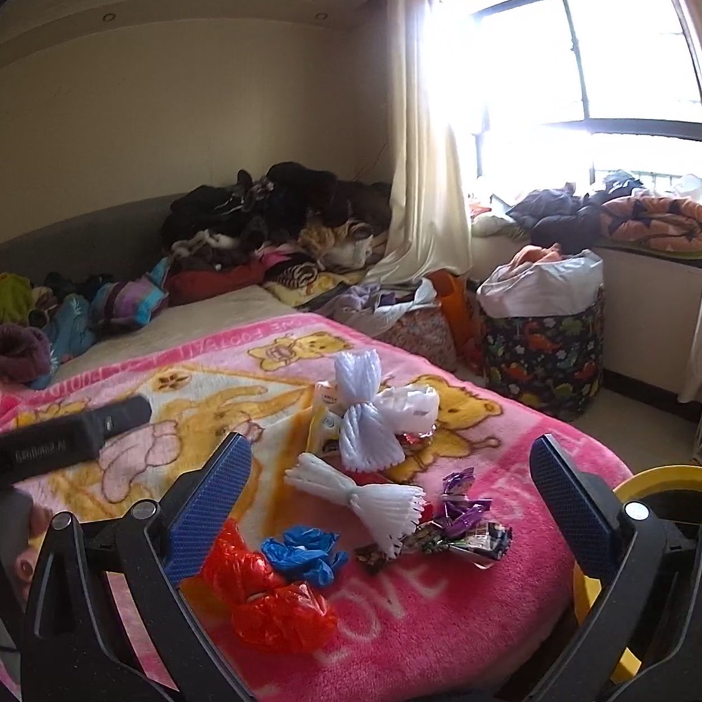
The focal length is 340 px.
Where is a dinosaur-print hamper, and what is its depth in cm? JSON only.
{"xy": [545, 334], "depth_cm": 111.1}
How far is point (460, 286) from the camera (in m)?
1.754
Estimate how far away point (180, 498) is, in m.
0.072
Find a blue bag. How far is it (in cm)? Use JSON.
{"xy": [302, 552], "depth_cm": 20.9}
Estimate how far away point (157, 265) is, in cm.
133.4
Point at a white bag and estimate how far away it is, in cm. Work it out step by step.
Pixel: (411, 404)
Edge pixels: (377, 408), (438, 411)
Size in the image = sqrt((438 - 377)^2 + (411 - 408)^2) = 61 px
Physical size ≈ 6.6 cm
Depth = focal length * physical size / size in the image = 340 * 6.6 / 61 = 36.8 cm
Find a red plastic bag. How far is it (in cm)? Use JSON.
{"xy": [268, 601], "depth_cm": 16.2}
